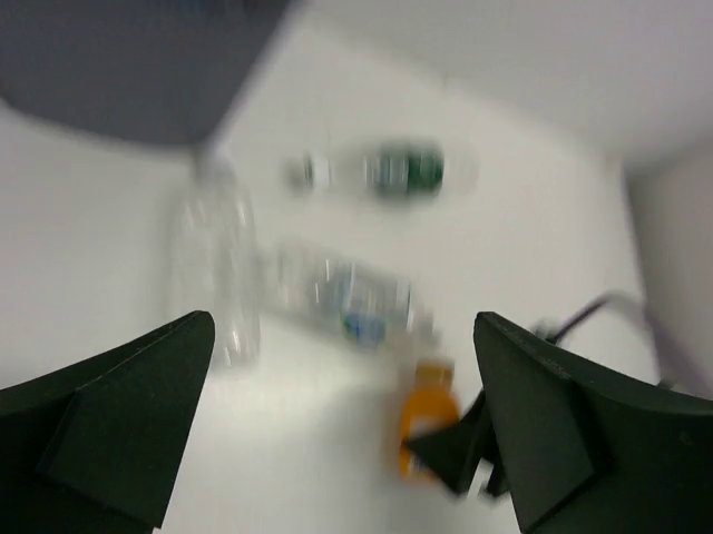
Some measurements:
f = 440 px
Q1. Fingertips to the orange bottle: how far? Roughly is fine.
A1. 13 in

